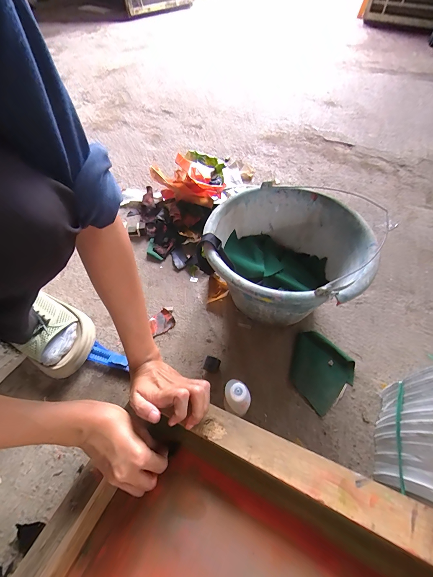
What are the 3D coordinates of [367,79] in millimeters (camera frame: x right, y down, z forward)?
(745, -1028, 1273)

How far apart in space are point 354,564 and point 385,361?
0.963 ft

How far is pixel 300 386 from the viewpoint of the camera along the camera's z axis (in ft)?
1.35

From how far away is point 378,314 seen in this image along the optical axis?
0.49 metres

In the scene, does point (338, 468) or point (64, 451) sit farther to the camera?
point (64, 451)

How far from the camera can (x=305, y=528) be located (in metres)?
0.25

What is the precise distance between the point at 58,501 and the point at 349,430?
1.335 feet

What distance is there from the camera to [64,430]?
0.898 feet

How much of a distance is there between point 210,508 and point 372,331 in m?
0.38

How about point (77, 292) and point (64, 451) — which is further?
point (77, 292)

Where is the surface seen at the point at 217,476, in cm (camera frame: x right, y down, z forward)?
(0.1, 21.7, 29.9)

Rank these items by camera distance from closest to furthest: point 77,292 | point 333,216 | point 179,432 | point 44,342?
point 179,432, point 44,342, point 333,216, point 77,292

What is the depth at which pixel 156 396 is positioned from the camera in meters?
0.30

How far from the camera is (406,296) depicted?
1.669ft

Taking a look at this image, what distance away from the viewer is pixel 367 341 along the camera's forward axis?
1.503 feet

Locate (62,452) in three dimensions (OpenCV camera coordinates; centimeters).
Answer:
(-21.5, 22.9, 36.1)

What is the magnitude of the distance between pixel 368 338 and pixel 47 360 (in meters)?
0.54

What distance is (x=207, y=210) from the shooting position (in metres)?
0.59

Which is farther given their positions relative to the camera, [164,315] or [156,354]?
[164,315]

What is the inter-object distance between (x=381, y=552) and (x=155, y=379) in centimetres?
27.0

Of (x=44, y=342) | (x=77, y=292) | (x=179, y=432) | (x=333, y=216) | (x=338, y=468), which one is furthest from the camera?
(x=77, y=292)

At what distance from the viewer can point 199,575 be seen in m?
0.25
